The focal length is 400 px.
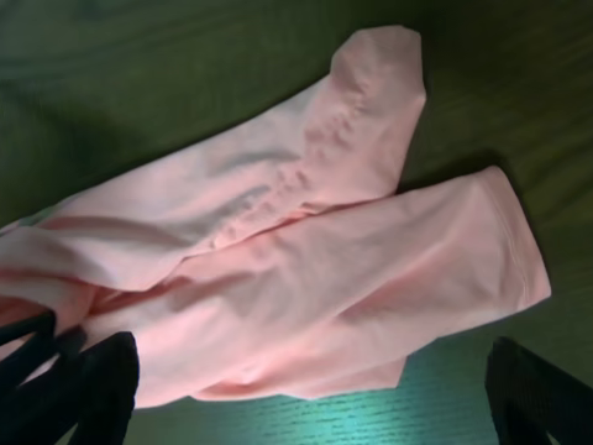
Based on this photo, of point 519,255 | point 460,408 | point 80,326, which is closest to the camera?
point 519,255

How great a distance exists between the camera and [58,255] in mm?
299

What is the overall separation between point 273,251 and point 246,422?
0.135m

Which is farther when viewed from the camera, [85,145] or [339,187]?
[85,145]

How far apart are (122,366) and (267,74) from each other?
0.783 ft

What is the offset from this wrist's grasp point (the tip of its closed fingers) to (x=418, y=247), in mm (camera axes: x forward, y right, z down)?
(146, 71, -19)

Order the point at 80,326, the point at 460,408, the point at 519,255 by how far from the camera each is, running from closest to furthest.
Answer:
the point at 519,255 < the point at 460,408 < the point at 80,326

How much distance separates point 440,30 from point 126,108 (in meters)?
0.236

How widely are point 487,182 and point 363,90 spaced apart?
92 millimetres

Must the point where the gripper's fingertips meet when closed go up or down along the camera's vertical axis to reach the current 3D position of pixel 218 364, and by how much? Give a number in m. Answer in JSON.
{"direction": "down", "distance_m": 0.061}

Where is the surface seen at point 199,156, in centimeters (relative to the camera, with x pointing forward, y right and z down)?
(28.2, -6.7, -4.6)

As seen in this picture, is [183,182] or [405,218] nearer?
[405,218]

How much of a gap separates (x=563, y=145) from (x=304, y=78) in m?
0.172

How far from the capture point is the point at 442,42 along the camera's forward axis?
0.254 meters

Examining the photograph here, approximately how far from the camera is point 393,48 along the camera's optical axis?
24.3 cm

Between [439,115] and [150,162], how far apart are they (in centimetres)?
21.4

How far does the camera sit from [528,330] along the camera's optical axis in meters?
0.249

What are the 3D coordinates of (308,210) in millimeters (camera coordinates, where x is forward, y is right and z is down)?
(264, 8, -8)

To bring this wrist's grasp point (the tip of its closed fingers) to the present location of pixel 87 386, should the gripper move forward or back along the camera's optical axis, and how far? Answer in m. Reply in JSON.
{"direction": "back", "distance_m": 0.018}

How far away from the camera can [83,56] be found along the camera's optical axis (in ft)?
1.057

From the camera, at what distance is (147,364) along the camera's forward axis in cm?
29.2

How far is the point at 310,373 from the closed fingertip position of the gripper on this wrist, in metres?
0.182

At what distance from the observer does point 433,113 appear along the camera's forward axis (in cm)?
25.8

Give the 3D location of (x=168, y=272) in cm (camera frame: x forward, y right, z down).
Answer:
(28.3, -8.9, 3.5)

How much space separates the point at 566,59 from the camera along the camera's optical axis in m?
0.237

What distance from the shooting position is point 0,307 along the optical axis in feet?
1.002
